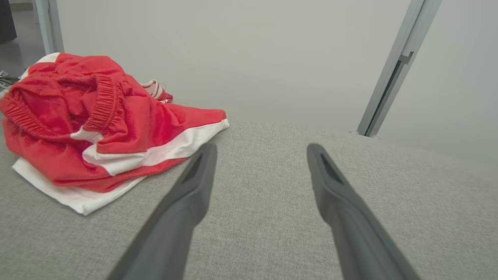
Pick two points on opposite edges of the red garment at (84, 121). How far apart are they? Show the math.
Physical size ≈ 17.7 cm
Opposite edges: (11, 88), (175, 164)
Apparent size = √((175 - 11)² + (164 - 88)²) = 181 px
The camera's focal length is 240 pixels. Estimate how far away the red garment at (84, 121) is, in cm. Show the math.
Distance = focal length · physical size / apparent size = 240 · 17.7 / 181 = 23.5 cm
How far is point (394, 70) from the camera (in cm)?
68.2
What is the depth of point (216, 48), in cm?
69.4
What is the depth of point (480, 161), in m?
0.75
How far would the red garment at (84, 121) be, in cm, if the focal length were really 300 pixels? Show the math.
Distance = focal length · physical size / apparent size = 300 · 17.7 / 181 = 29.3 cm
